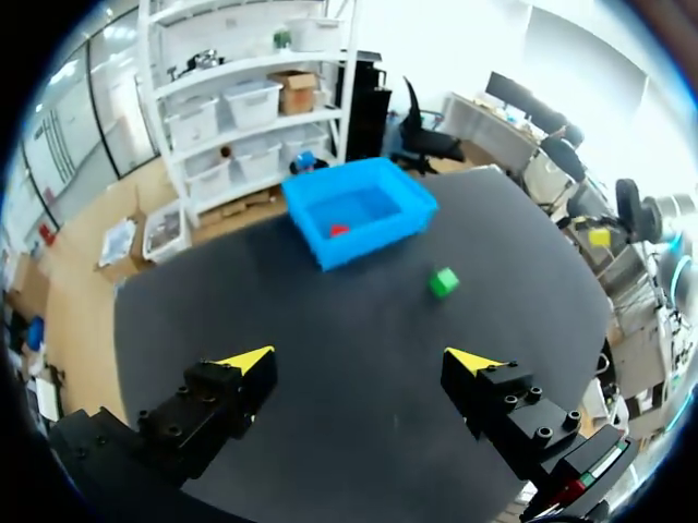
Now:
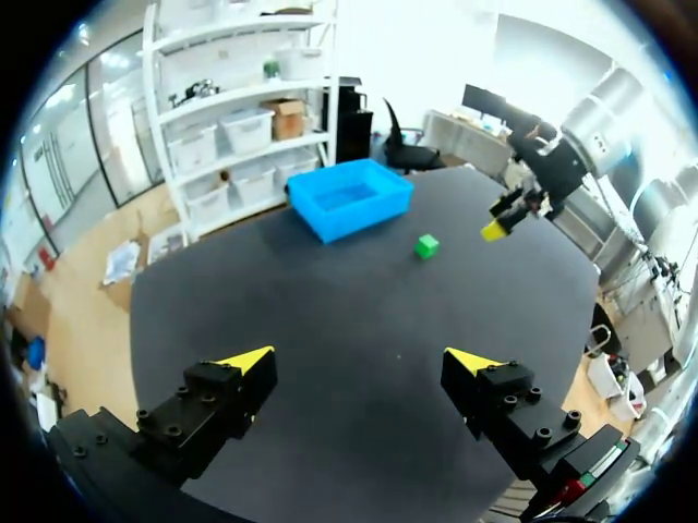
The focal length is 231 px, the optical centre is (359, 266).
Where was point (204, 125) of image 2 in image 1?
[205, 98]
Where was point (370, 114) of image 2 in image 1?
[388, 93]
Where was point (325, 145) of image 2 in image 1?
[337, 122]
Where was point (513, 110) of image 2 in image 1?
[539, 105]
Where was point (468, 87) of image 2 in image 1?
[493, 75]
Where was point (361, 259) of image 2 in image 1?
[365, 298]
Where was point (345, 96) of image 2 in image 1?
[362, 72]
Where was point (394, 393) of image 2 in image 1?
[385, 458]
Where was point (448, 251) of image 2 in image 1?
[467, 287]
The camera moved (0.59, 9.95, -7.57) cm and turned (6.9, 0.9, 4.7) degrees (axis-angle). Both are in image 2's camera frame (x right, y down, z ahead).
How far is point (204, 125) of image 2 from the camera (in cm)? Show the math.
Match in image 1: (205, 98)
Lens distortion: too large to triangulate
Depth by eye: about 93.6 cm
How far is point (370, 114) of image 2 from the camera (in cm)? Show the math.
Match in image 1: (388, 93)
Lens distortion: too large to triangulate
Depth by eye: about 157.2 cm
